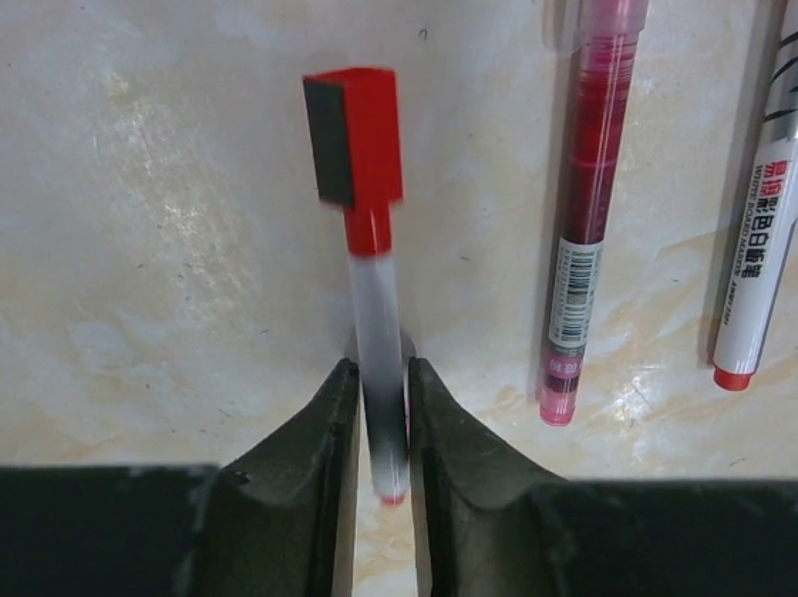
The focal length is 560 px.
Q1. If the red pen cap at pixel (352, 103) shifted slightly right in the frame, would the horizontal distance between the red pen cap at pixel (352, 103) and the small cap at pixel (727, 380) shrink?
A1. yes

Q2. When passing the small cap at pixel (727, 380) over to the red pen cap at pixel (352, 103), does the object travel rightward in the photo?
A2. no

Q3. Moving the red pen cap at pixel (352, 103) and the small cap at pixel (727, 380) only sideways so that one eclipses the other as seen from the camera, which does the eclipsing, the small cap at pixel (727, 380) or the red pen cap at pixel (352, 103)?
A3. the red pen cap

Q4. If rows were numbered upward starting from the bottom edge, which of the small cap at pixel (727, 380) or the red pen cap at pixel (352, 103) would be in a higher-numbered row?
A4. the red pen cap

